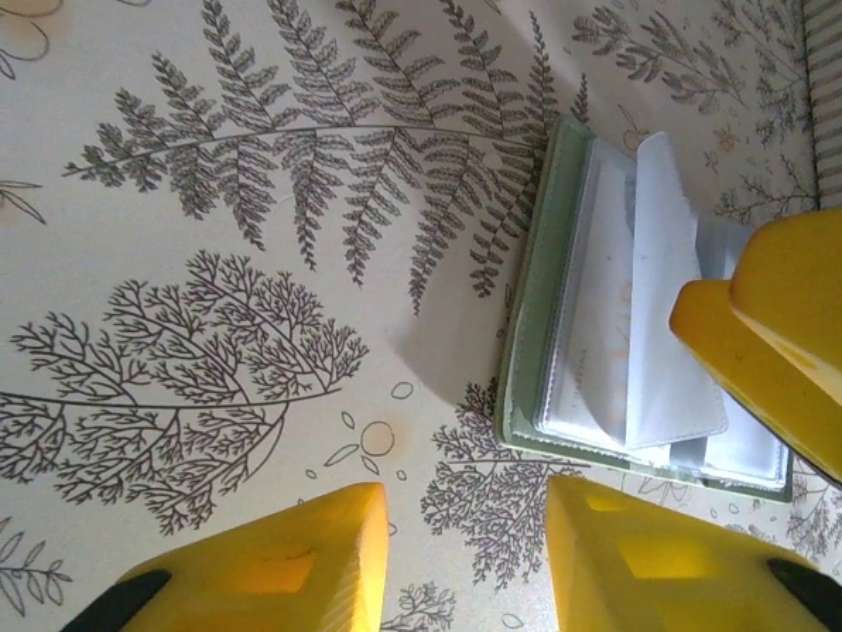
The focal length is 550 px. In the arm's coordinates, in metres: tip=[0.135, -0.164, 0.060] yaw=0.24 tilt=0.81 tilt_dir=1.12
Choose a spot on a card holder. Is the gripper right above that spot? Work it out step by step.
Card holder: at (544, 318)
Going straight down, the gripper lands at: (352, 469)
Gap right in the image ≈ 0.061 m
Gap up in the image ≈ 0.041 m
Image right, in the arm's axes = (cos(yaw), sin(yaw)) = (cos(0.24), sin(0.24)) = (0.971, 0.238)
Image up, in the arm's axes = (-sin(yaw), cos(yaw)) = (-0.238, 0.971)
Move = gap right × image right + gap up × image up = 0.061 × (0.971, 0.238) + 0.041 × (-0.238, 0.971) = (0.049, 0.054) m
Target = tip + move = (0.135, -0.164) + (0.049, 0.054) = (0.184, -0.110) m
Length of the move = √(0.049² + 0.054²) = 0.073 m
Lined up (within 0.02 m)? 0.073 ≥ 0.02, so no
